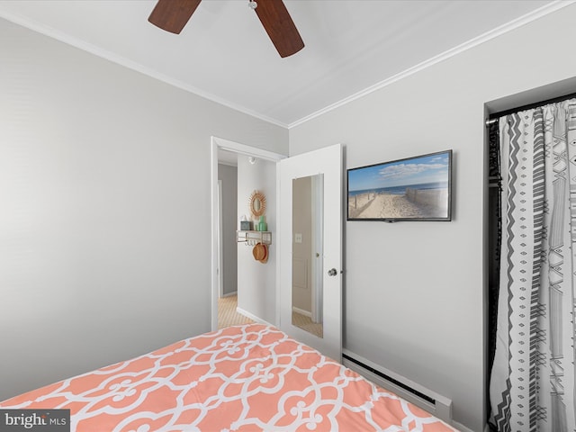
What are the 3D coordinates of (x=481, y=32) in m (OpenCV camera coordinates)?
(1.18, -1.12, 1.53)

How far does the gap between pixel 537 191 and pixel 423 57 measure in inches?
44.7

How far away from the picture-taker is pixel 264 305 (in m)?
3.46

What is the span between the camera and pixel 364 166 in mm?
2148

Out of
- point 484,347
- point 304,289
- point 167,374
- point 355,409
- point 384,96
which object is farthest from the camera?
point 304,289

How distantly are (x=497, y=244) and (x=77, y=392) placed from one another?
8.21 feet

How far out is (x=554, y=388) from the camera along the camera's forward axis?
140cm

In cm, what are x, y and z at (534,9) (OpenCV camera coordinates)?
(133, -112, 135)

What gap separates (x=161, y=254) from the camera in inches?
78.5

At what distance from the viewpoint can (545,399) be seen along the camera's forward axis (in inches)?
56.6

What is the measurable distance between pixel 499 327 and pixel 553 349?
239 mm

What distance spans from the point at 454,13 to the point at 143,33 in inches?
72.0

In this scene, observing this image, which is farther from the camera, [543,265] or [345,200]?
[345,200]

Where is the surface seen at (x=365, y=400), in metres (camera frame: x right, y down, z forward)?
(0.33, 0.79, 1.07)

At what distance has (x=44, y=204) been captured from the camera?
152 cm

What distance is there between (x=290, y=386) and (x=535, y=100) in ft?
7.11

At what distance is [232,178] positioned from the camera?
4.93 meters

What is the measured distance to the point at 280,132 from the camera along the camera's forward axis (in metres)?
2.94

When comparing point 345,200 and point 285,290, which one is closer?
point 345,200

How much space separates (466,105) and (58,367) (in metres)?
3.10

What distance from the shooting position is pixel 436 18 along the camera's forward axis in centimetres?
143

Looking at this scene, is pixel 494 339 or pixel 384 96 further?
pixel 384 96

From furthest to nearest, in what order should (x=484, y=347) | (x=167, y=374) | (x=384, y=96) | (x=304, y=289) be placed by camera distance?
1. (x=304, y=289)
2. (x=384, y=96)
3. (x=484, y=347)
4. (x=167, y=374)
